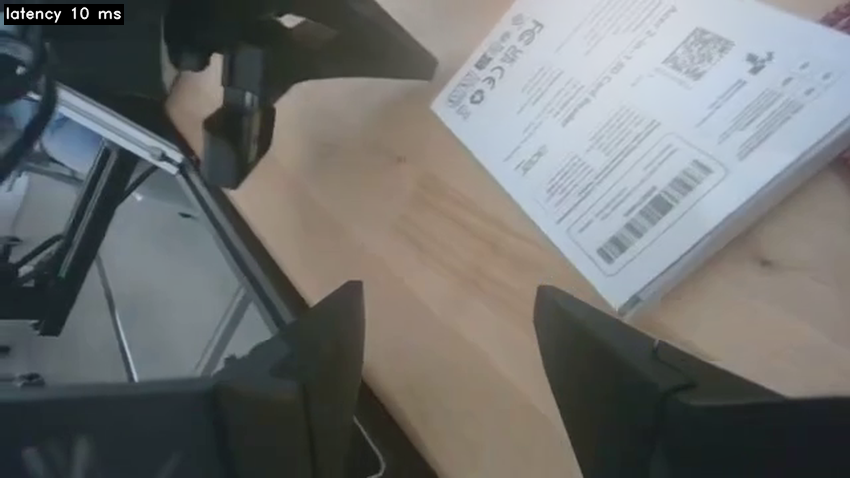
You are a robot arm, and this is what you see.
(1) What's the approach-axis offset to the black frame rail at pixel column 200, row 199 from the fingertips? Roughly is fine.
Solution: 23 cm
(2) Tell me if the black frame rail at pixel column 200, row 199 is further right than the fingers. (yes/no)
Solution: no
